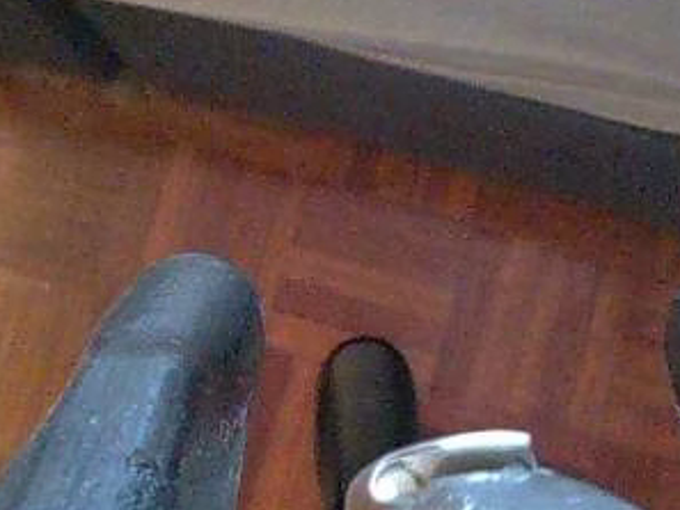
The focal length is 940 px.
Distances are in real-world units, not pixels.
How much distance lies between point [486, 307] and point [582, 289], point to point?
Somewhere around 72 mm.
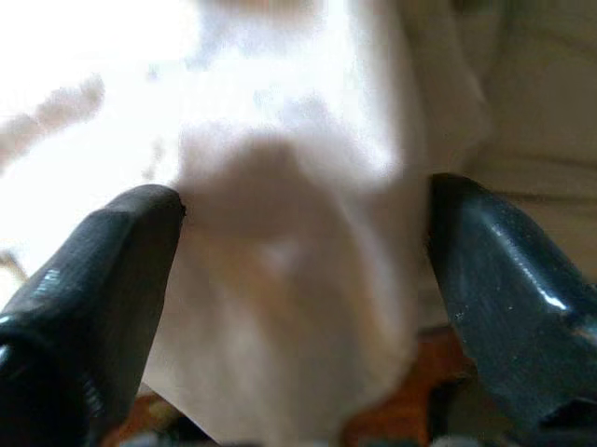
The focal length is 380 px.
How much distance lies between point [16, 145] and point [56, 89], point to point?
Somewhere around 24 mm.
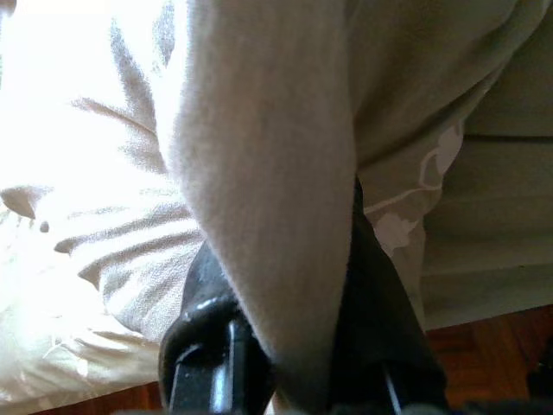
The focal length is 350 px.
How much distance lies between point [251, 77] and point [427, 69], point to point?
Somewhere around 59 mm.
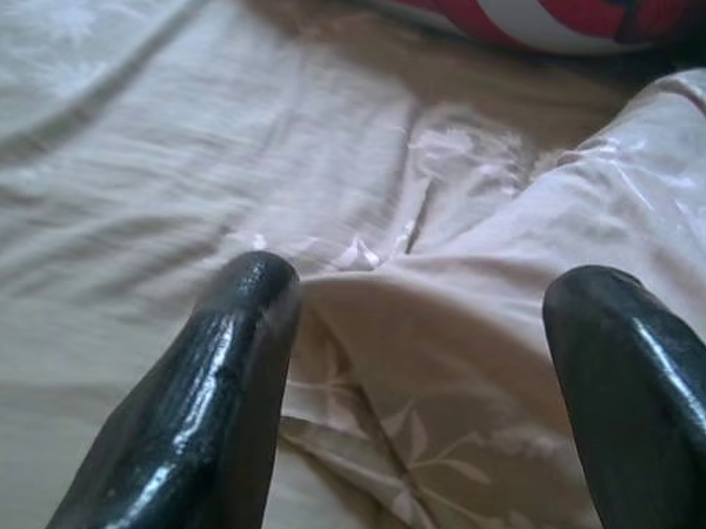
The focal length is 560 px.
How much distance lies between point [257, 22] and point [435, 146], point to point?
Somewhere around 254 mm.
